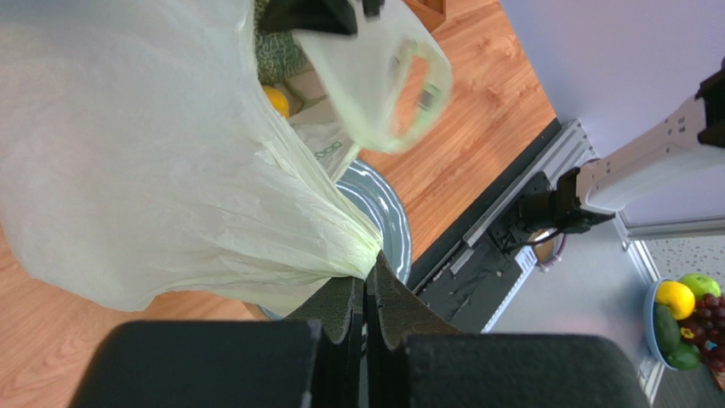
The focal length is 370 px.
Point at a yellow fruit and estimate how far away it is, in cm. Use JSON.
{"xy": [676, 297], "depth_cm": 77.6}
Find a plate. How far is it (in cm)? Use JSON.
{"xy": [650, 337], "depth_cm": 78.2}
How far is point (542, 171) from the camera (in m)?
0.69
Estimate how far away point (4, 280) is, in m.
0.29
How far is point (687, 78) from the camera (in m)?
0.63
